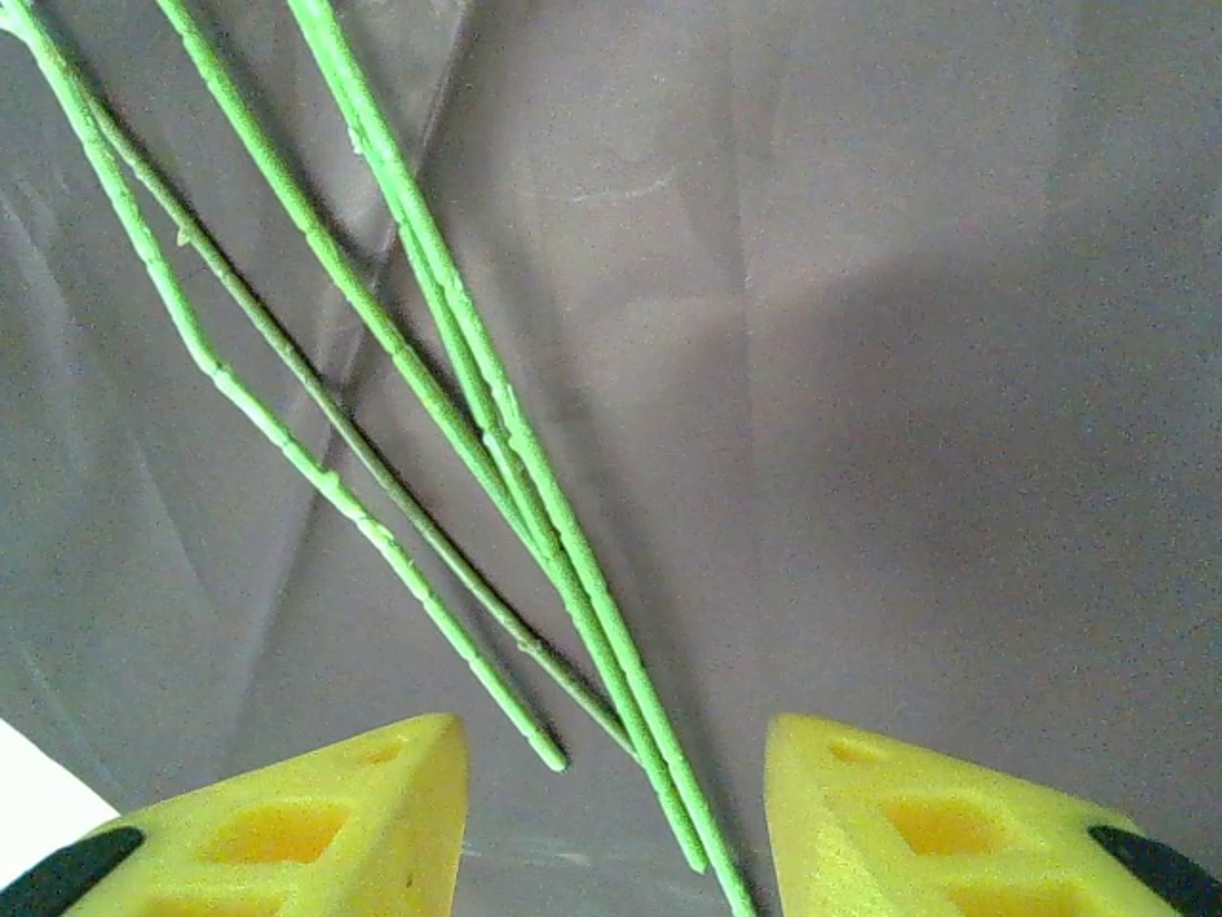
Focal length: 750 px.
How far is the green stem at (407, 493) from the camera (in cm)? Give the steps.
True size ≈ 22.1 cm
Edges: (95, 121), (613, 739)
Size in pixels = √((613 - 95)² + (739 - 121)²) = 806 px
Distance from the camera = focal length · true size / size in pixels = 750 · 22.1 / 806 = 20.6 cm
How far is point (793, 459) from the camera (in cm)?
16.5
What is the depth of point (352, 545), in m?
0.223
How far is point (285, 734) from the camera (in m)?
0.269
